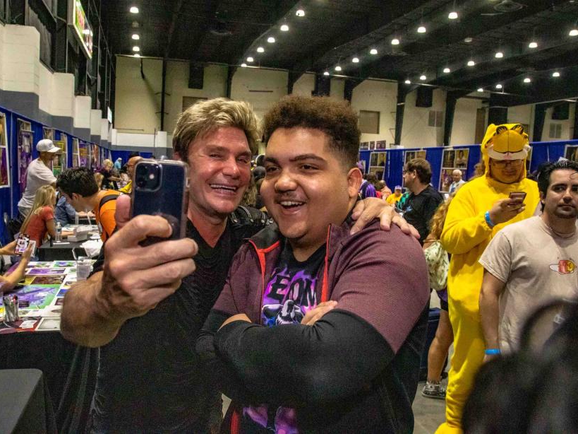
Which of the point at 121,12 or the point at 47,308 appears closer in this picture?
the point at 47,308

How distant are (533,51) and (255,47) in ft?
34.9

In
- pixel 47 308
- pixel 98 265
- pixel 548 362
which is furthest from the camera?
pixel 47 308

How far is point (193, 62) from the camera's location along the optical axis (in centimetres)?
2148

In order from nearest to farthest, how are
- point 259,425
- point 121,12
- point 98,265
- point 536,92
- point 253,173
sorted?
point 259,425
point 98,265
point 253,173
point 121,12
point 536,92

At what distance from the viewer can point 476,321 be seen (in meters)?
2.89

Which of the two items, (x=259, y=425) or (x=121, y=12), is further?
(x=121, y=12)

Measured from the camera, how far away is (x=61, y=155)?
31.5ft

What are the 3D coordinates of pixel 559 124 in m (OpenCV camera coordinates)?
(15.56, -5.35, 26.15)

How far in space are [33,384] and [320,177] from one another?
0.91m

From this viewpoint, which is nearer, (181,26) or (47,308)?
(47,308)

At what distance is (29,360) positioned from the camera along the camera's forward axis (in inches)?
114

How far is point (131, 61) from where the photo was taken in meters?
22.0

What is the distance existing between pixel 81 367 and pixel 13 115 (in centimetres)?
455

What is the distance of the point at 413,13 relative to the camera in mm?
14865

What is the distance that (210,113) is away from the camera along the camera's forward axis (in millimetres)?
1723

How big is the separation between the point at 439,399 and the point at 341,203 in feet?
10.5

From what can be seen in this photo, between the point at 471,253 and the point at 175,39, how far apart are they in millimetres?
19554

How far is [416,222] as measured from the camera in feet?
18.6

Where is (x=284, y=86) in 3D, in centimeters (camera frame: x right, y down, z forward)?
(-27, -680, 2338)

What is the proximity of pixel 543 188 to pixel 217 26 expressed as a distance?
15154mm

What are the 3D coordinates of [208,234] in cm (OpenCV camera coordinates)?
(-31, 7, 169)

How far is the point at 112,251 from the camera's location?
0.81 metres
